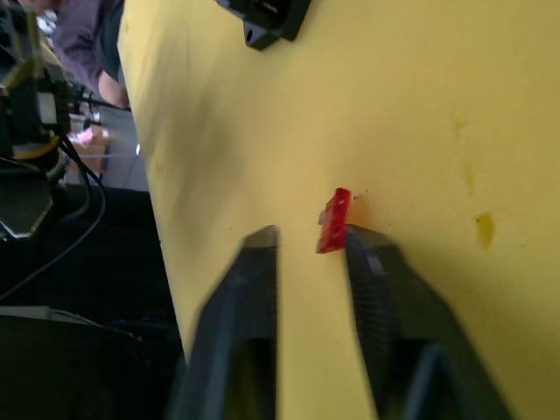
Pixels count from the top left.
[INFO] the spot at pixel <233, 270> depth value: 7.7 centimeters
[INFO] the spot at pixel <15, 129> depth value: 19.9 centimeters
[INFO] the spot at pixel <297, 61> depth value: 13.1 centimeters
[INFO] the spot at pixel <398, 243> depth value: 8.8 centimeters
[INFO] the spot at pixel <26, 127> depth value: 20.0 centimeters
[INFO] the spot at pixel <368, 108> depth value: 10.0 centimeters
